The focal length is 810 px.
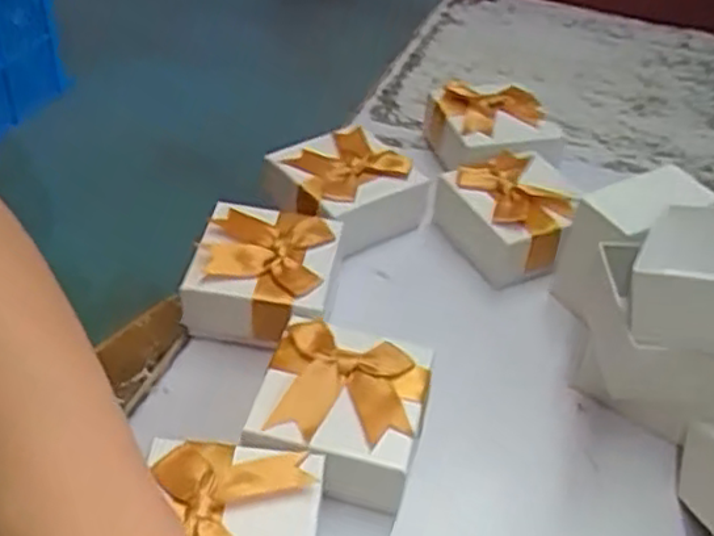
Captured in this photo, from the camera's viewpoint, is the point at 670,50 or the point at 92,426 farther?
the point at 670,50

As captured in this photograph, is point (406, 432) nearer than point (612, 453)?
Yes

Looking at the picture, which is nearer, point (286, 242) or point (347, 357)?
point (347, 357)

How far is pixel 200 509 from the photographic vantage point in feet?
0.97

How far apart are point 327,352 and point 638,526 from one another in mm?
151

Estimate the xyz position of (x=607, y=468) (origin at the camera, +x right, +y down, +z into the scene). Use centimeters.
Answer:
(11.2, 9.0, 36.9)

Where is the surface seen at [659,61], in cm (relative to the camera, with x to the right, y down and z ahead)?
(24.7, -16.9, 67.1)

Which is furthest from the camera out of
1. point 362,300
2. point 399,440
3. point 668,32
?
point 668,32

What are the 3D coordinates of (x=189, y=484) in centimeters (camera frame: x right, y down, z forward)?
(-6.3, 8.1, 30.5)

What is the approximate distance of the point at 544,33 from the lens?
2.259 feet

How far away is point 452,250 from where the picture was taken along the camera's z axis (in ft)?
1.57

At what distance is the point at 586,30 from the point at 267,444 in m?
0.53

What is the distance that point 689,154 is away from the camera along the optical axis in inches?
22.93

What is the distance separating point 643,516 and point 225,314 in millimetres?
211

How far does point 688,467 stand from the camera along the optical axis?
35.5cm

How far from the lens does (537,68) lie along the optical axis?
61.5 centimetres

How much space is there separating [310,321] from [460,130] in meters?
0.20

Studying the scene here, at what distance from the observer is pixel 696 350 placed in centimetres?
33.0

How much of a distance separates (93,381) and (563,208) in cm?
28.1

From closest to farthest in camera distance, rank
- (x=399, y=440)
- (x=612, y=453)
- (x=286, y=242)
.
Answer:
(x=399, y=440), (x=612, y=453), (x=286, y=242)

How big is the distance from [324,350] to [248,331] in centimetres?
6.0

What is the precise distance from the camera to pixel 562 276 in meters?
0.46

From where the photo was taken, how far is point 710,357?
330 mm
